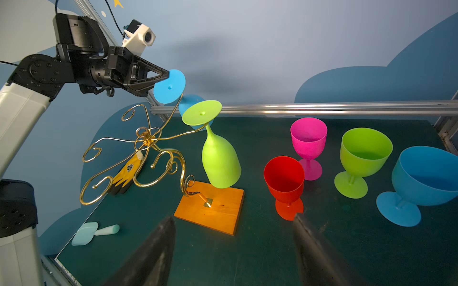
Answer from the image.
Which word wrongly describes where the green goblet located at x=366, y=146 is relative to the disc located at x=169, y=88, right or left? Answer: left
If a wiper moved leftward across the whole photo, which would it pass later, the disc located at x=169, y=88 or the green goblet located at x=366, y=146? Answer: the disc
Would the test x < width / 2 evaluate to true for the pink goblet located at x=309, y=129? Answer: no
A stop to keep the pink goblet located at x=309, y=129 from being shoved away by the gripper should go on which side of the pink goblet located at x=309, y=129, left or right, in the camera's view? Answer: right
